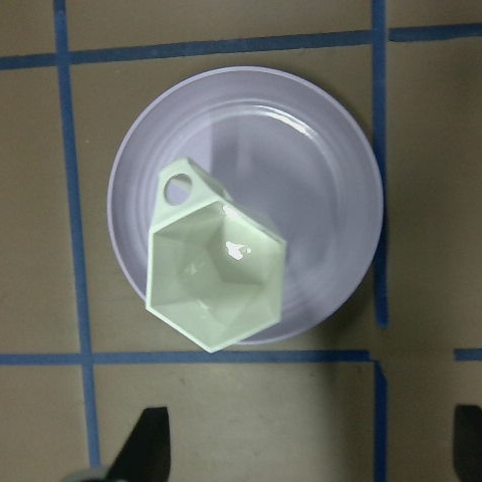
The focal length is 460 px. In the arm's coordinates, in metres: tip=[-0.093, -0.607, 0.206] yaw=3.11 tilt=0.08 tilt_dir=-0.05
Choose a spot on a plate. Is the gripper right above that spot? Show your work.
Plate: pixel (291, 156)
Going straight down, the gripper lands at: (314, 291)
Error right in the picture: about -0.017 m
Error up in the picture: about 0.102 m
Picture right, in the arm's axes = (cos(yaw), sin(yaw)) = (cos(3.11), sin(3.11)) = (-1.000, 0.032)
Picture up, in the arm's axes = (-sin(yaw), cos(yaw)) = (-0.032, -1.000)
Move = error right * picture right + error up * picture up = -0.017 * (-1.000, 0.032) + 0.102 * (-0.032, -1.000) = (0.014, -0.103) m
Goal = tip + move = (-0.093, -0.607) + (0.014, -0.103) = (-0.079, -0.710) m
Distance to move = sqrt(0.014^2 + (-0.103)^2) = 0.104 m
Lined up (within 0.02 m)? 0.104 >= 0.02, so no
